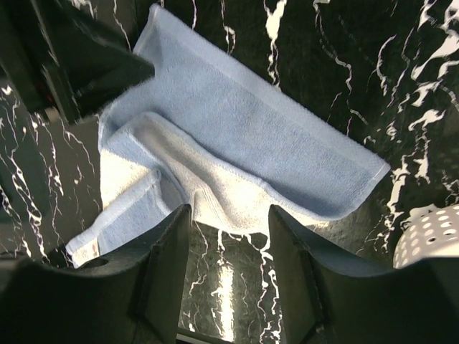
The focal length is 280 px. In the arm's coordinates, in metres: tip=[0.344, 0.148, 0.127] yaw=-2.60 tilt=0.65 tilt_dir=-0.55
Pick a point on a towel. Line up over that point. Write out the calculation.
Towel: pixel (230, 148)
Spot straight below the gripper: (272, 160)
Offset right in the picture ≈ -0.041 m
Offset up in the picture ≈ 0.008 m
Picture right, in the arm's axes = (cos(yaw), sin(yaw)) = (cos(-2.60), sin(-2.60)) = (-0.857, -0.516)
Picture up, in the arm's axes = (-sin(yaw), cos(yaw)) = (0.516, -0.857)
Move = offset right × picture right + offset up × picture up = -0.041 × (-0.857, -0.516) + 0.008 × (0.516, -0.857) = (0.039, 0.014) m
New position = tip + move = (0.344, 0.148) + (0.039, 0.014) = (0.383, 0.162) m
Distance to move = √(0.039² + 0.014²) = 0.041 m
Lined up already (within 0.02 m)? 0.041 ≥ 0.02, so no
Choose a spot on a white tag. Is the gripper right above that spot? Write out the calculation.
White tag: pixel (88, 252)
Spot straight below the gripper: (272, 160)
Offset right in the picture ≈ -0.245 m
Offset up in the picture ≈ -0.147 m
Picture right, in the arm's axes = (cos(yaw), sin(yaw)) = (cos(-2.60), sin(-2.60)) = (-0.857, -0.516)
Picture up, in the arm's axes = (-sin(yaw), cos(yaw)) = (0.516, -0.857)
Move = offset right × picture right + offset up × picture up = -0.245 × (-0.857, -0.516) + (-0.147) × (0.516, -0.857) = (0.134, 0.252) m
New position = tip + move = (0.344, 0.148) + (0.134, 0.252) = (0.478, 0.400) m
Distance to move = √(0.134² + 0.252²) = 0.285 m
Lined up (within 0.02 m)? 0.285 ≥ 0.02, so no
